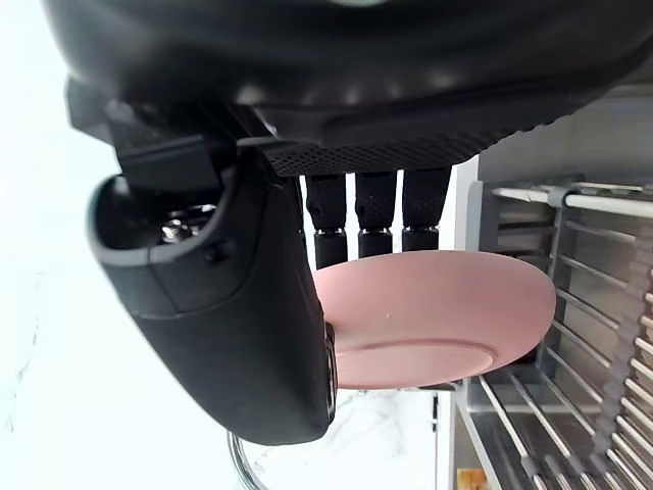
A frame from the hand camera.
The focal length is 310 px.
Please identify which of the spot at pixel (456,313) and the spot at pixel (259,332) is nearest the camera.
The spot at pixel (259,332).
The spot at pixel (60,179) closer than the spot at pixel (292,76)?
No.
Give me the range from the camera to the spot at pixel (40,400). Report lengths in m.
0.611 m.
Depth estimate for the spot at pixel (414,234), please. Report lengths in m.
0.140 m.
